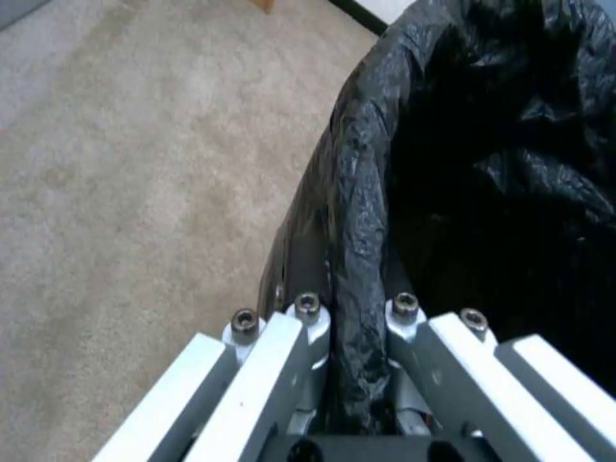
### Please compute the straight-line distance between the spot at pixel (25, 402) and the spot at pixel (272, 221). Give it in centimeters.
Roughly 38.1 cm.

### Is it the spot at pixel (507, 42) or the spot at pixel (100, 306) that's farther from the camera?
That would be the spot at pixel (100, 306).

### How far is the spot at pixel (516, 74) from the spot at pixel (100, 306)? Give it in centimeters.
Straight line: 46.5 cm.

